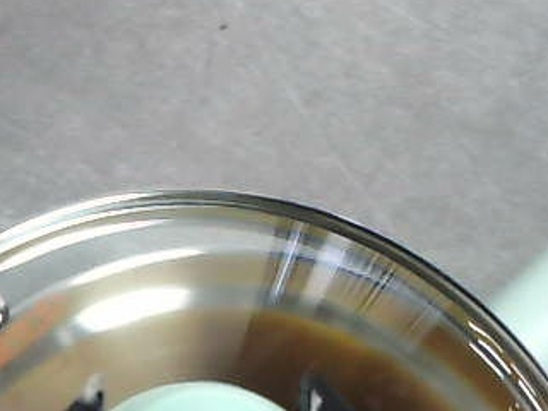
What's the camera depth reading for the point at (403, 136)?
Approximately 0.434 m
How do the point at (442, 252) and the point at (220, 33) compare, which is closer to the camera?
The point at (442, 252)
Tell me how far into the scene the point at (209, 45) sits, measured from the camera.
Approximately 0.466 m
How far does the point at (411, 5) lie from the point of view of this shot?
Approximately 0.506 m
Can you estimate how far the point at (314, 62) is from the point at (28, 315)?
Approximately 0.330 m
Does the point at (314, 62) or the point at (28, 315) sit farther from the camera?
The point at (314, 62)
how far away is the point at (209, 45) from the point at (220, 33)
Approximately 0.013 m
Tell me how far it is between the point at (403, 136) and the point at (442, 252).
Approximately 0.078 m
